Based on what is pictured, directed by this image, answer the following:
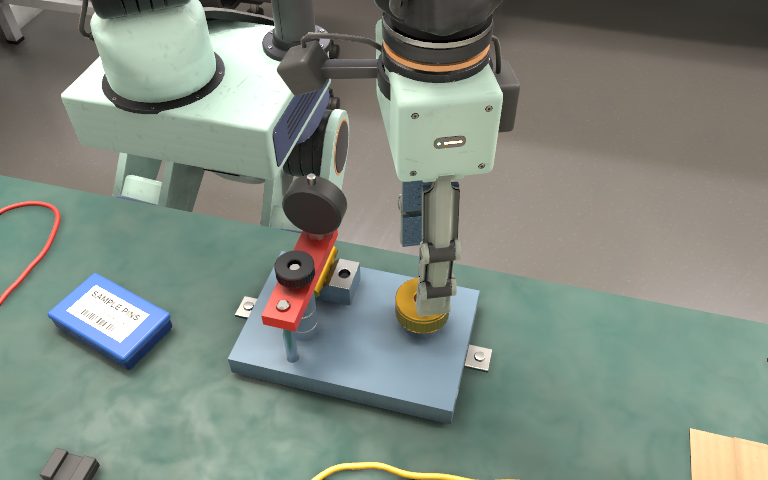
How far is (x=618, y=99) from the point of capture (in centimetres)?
224.9

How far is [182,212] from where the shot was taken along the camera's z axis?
75.7 centimetres

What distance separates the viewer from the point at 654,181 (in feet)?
6.478

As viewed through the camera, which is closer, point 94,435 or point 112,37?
point 94,435

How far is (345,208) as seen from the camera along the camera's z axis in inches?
22.71

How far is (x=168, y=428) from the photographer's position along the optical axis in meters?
0.578

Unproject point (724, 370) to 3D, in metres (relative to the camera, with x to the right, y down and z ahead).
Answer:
(0.304, 0.116, 0.613)

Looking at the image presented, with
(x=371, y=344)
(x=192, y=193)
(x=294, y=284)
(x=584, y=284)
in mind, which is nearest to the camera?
(x=294, y=284)

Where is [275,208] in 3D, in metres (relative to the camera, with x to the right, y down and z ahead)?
(-0.165, -0.048, 1.046)

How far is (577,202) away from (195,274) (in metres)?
1.431

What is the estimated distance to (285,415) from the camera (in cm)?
58.6

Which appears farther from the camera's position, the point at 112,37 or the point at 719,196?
the point at 719,196

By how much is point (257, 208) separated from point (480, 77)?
5.168 feet

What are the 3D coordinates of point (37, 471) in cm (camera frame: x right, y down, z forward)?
(-27.9, 18.6, 55.3)

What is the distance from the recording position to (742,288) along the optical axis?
1702 millimetres

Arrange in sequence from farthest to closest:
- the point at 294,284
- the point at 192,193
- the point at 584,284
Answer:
the point at 584,284 > the point at 192,193 > the point at 294,284

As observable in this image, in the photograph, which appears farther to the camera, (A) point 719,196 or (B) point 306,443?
(A) point 719,196

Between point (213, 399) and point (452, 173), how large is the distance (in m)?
0.317

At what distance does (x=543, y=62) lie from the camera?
2403 millimetres

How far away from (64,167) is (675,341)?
1884 mm

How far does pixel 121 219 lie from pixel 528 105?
1713mm

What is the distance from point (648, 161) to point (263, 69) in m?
1.500

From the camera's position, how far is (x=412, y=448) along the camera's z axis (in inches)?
22.21
